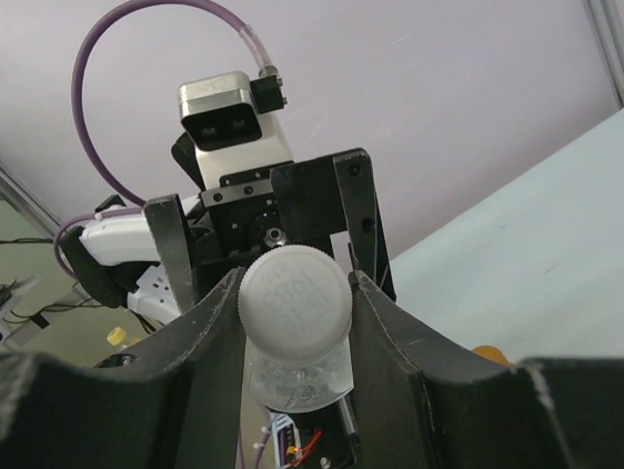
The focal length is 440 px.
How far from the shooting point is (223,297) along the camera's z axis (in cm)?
11.3

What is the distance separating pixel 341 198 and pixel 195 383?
19.5cm

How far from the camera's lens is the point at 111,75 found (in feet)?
2.290

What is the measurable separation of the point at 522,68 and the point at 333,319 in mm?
841

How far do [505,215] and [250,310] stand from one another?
732 mm

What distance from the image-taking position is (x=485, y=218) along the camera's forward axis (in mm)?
779

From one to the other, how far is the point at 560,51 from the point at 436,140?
269mm

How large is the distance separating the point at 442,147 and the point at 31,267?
2.634 ft

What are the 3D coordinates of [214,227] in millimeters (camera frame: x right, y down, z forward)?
(-63, -5, 281)

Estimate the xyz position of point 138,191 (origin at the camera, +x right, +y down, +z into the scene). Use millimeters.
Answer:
(-315, -77, 776)

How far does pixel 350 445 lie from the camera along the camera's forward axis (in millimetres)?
562

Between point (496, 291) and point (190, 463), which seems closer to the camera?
point (190, 463)

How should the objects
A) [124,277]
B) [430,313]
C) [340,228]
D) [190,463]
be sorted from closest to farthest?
[190,463]
[340,228]
[124,277]
[430,313]

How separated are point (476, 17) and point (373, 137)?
0.269m

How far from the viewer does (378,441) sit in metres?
0.086

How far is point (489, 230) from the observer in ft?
2.465

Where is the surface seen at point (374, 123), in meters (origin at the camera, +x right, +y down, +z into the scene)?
(0.115, -0.203, 0.799)

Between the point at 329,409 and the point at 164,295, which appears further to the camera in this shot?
the point at 329,409

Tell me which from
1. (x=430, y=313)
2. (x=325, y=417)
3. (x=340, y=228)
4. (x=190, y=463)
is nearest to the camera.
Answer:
(x=190, y=463)

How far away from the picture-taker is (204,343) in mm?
83

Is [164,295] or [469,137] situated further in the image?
[469,137]

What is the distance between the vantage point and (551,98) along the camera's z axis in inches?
32.45

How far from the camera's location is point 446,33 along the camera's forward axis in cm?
75.5
